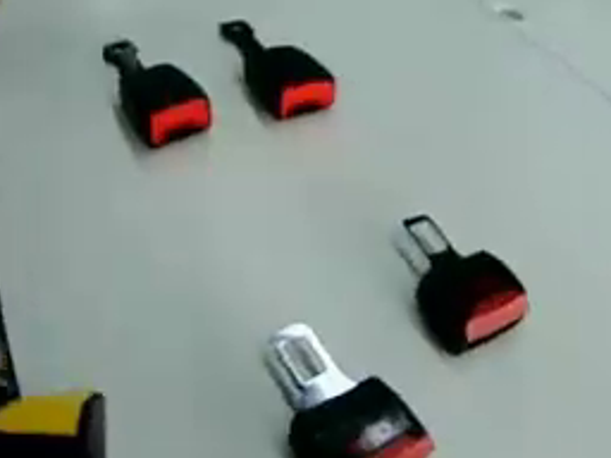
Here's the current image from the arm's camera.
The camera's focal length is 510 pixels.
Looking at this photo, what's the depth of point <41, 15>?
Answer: Roughly 19.7 in from the viewpoint.
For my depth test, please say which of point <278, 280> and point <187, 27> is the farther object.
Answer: That would be point <187, 27>.
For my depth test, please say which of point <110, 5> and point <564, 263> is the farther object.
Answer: point <110, 5>
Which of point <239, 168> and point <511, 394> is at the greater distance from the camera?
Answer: point <239, 168>
